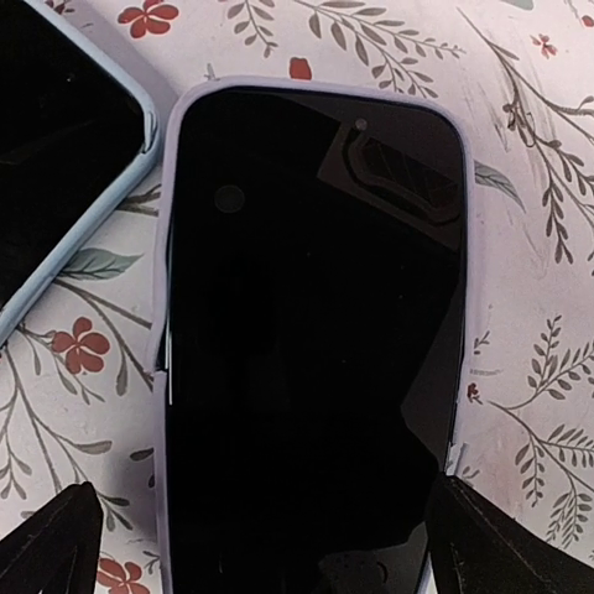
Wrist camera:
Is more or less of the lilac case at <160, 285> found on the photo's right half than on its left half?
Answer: less
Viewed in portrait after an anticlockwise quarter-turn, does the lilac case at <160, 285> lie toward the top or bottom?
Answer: bottom
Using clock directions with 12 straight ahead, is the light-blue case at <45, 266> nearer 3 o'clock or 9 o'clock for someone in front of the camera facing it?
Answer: 3 o'clock
